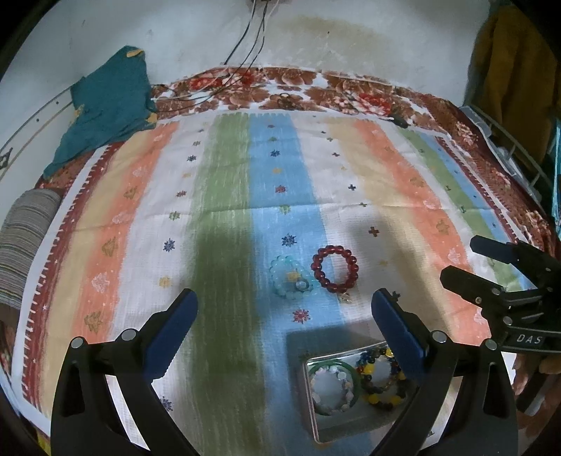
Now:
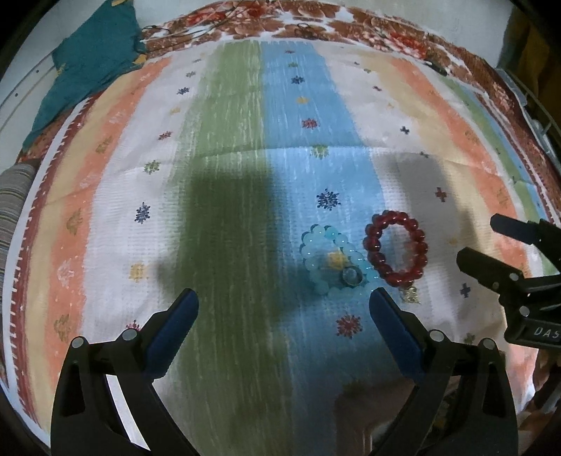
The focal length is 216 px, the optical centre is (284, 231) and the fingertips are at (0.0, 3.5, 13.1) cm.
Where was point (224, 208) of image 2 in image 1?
[223, 245]
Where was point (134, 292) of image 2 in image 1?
[161, 295]
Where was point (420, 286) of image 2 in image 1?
[352, 292]
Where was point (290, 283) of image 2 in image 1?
[263, 289]
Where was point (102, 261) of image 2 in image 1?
[136, 276]
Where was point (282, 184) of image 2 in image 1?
[260, 231]
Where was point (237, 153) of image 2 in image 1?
[232, 210]
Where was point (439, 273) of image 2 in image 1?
[369, 284]
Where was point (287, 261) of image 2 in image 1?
[261, 276]
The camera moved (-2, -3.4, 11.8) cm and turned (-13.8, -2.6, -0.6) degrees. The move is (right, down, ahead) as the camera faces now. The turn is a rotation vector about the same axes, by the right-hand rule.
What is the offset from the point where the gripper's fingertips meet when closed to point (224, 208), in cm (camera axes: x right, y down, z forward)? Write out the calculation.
In image 1: (223, 245)
Lens distortion: too large to triangulate
Estimated depth ≈ 19.1 cm
Right of the camera ≈ -5.5 cm
Down from the camera ≈ -2.1 cm
From the fingertips = (right, down, depth) - fingertips = (-5.5, -2.1, 19.1) - (0.0, 3.5, 13.1) = (-5.5, -5.6, 6.0) cm
Between the fingers? no
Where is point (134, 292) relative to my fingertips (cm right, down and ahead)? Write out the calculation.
In image 1: (161, 295)
Lens distortion: significant, but it mostly cancels in the depth
With the camera's turn undone = (161, 295) rotated by (13.8, 2.6, 0.6) degrees = (178, 239)
Disparity in y = 239 - 292 = -53 px
Pixels from centre = 239 - 231 = 8 px
Depth = (focal length · move down - pixels from centre · move ahead) / disparity = (216 · (-3.4) - 8 · 11.8) / (-53) = (-734.4 - 94.4) / (-53) = -828.8 / (-53) = 15.6 cm
Right of the camera ≈ -13.7 cm
Down from the camera ≈ 5.5 cm
From the fingertips = (right, down, depth) - fingertips = (-13.7, 5.5, 15.6) - (0.0, 3.5, 13.1) = (-13.7, 2.0, 2.5) cm
Between the fingers? no
